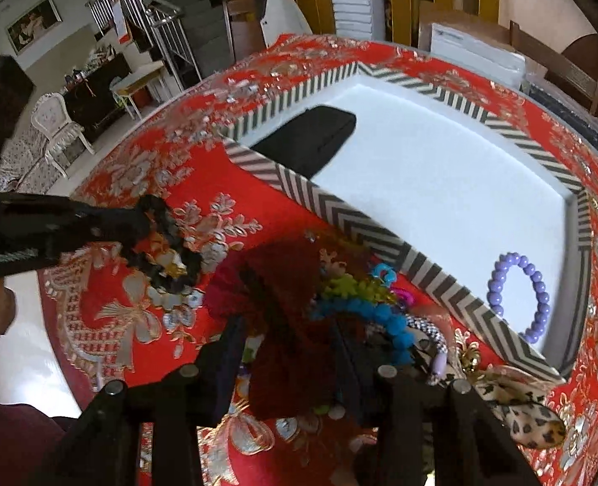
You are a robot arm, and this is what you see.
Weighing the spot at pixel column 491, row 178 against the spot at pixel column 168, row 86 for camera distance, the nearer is the spot at pixel column 491, row 178.
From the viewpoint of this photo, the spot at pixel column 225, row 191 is 0.223 m away.
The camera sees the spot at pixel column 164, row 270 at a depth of 0.185 m.
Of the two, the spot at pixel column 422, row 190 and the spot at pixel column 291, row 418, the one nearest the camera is the spot at pixel column 291, row 418.
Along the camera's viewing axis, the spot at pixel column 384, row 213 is 0.185 m out.
